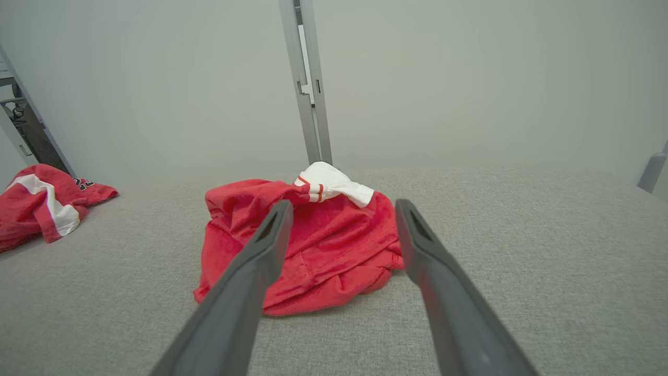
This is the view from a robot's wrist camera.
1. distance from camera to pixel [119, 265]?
12.2in.
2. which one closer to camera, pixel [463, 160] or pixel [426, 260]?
Pixel [426, 260].
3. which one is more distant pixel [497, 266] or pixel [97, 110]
Pixel [97, 110].
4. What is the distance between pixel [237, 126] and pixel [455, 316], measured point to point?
33.0in.
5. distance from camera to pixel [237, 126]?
31.5in.
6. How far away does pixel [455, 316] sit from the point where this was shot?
2.4in.
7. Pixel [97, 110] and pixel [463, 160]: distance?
46.7in.
